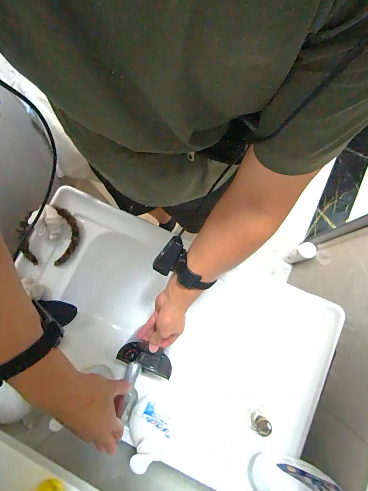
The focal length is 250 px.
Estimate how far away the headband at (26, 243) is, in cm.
66.1
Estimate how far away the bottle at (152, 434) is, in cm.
53.0
